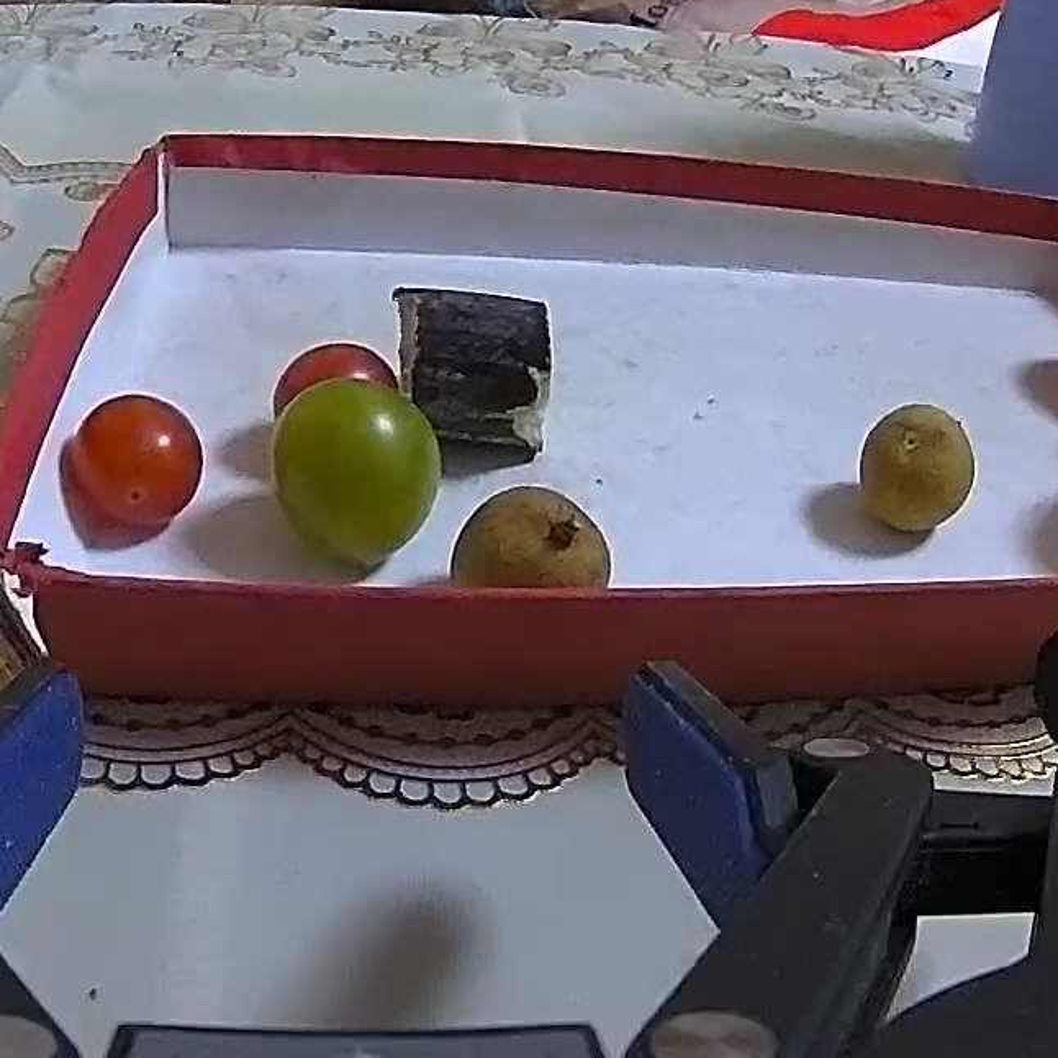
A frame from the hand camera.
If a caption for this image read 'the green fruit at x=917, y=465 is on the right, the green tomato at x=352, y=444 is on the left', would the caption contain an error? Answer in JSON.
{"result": "no"}
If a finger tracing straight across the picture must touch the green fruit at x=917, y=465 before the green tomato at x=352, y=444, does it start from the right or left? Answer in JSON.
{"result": "right"}
